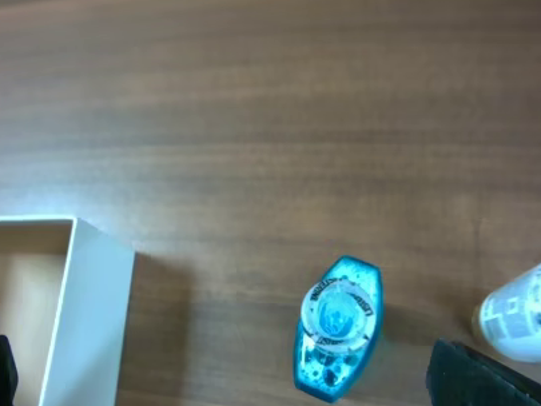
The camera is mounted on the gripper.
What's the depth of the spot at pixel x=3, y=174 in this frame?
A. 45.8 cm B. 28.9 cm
A.
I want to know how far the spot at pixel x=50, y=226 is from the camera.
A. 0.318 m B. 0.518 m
A.
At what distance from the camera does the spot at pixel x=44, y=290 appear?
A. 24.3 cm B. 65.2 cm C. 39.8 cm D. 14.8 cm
C.
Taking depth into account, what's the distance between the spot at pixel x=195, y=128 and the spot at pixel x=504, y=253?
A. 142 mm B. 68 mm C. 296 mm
C.
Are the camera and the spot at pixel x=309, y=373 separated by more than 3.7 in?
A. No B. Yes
B.
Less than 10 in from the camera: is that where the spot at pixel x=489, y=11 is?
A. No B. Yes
A.
